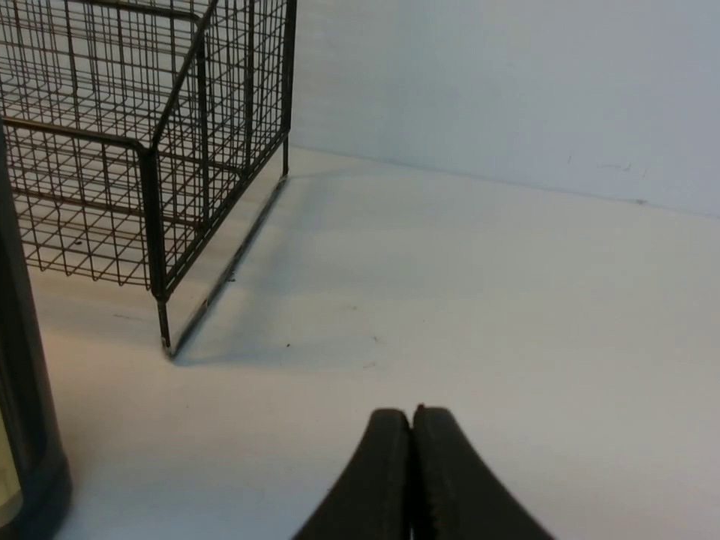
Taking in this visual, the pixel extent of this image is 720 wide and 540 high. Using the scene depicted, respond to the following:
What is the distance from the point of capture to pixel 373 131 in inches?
21.76

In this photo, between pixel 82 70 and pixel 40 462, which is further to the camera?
pixel 82 70

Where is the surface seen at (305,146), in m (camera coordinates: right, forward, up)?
(-0.045, 0.566, 0.102)

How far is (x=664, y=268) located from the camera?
48.4cm

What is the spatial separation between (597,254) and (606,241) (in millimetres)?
24

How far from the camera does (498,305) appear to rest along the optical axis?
42.3cm

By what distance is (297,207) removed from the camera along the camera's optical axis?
48.4 cm

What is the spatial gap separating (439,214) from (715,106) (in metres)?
0.224

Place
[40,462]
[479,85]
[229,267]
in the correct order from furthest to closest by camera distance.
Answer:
1. [479,85]
2. [229,267]
3. [40,462]

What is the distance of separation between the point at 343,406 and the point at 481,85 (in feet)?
0.974

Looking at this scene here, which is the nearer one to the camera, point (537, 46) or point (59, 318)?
point (59, 318)

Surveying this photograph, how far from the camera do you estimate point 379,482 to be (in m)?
0.090

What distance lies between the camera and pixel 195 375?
34.0 cm

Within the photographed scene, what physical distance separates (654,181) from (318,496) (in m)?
0.399

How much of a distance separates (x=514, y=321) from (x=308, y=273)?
13.0cm

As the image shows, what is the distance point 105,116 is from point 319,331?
28.5 centimetres

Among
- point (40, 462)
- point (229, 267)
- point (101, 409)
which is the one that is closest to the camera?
point (40, 462)

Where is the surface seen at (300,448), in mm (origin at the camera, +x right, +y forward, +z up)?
(-27, 312, -82)

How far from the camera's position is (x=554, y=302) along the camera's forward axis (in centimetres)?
43.2

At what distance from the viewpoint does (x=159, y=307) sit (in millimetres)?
343

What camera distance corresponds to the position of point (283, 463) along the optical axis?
30.4cm

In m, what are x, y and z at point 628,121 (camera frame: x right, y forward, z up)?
(0.207, 0.522, 0.114)
